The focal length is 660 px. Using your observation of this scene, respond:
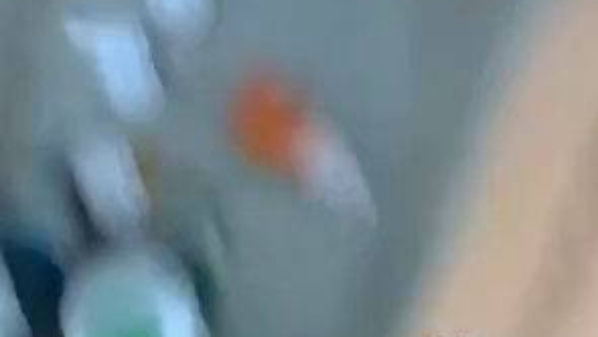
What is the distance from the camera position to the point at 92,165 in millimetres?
209

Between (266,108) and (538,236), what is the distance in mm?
100

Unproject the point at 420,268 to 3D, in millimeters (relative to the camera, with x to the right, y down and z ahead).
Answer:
(41, 34, 225)

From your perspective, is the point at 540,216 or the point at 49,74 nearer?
the point at 49,74

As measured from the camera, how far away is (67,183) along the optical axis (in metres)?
0.21

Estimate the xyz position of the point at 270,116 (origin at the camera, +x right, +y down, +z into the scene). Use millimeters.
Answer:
(-9, -16, 210)

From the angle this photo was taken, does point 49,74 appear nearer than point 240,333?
Yes

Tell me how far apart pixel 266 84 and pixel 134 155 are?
0.05 metres

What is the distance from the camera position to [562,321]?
23.3 cm

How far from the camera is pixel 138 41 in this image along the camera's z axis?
0.20m

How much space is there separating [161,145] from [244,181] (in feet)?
0.10

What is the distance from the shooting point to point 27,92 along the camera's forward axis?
0.20m

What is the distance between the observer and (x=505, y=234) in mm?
225

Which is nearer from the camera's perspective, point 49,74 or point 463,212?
point 49,74

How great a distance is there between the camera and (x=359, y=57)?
0.21 metres

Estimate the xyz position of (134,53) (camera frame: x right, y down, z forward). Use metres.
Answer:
(-0.051, -0.035, 0.203)

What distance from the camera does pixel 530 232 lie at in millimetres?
225

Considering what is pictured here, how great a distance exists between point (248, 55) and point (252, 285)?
0.07 metres

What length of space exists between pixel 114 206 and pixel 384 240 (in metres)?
0.09

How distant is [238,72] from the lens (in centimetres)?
20.6
